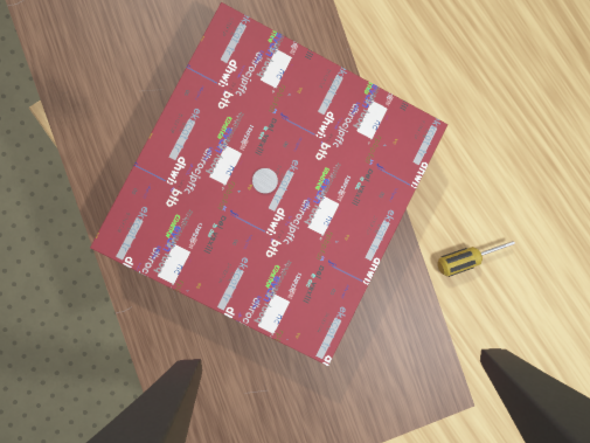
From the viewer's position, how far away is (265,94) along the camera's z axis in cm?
37.9

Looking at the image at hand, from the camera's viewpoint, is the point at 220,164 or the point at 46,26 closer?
the point at 220,164

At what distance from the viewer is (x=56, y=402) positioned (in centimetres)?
124.3

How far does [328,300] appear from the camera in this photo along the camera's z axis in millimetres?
380

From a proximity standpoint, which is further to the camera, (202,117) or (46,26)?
(46,26)

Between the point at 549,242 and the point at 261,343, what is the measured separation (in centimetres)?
32.6

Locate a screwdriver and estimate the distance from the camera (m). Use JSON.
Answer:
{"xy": [464, 260], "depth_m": 0.428}

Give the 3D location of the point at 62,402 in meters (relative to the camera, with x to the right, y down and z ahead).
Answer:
(-0.684, 0.532, 1.244)

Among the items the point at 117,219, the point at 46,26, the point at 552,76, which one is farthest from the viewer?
the point at 552,76

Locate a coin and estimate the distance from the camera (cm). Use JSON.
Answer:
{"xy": [264, 180], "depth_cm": 37.5}

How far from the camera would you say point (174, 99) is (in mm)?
373

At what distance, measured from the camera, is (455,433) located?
446 millimetres

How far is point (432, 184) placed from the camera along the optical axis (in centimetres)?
44.9

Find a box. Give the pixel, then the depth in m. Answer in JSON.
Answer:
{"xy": [316, 206], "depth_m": 0.380}

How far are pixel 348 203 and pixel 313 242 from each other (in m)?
0.05

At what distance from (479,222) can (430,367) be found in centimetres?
16.2

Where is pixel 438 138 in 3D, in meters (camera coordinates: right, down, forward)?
(0.132, -0.076, 0.389)

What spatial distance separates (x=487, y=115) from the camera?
45.4cm

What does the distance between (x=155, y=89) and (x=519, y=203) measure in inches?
15.76

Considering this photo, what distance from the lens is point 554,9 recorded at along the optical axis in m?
0.46
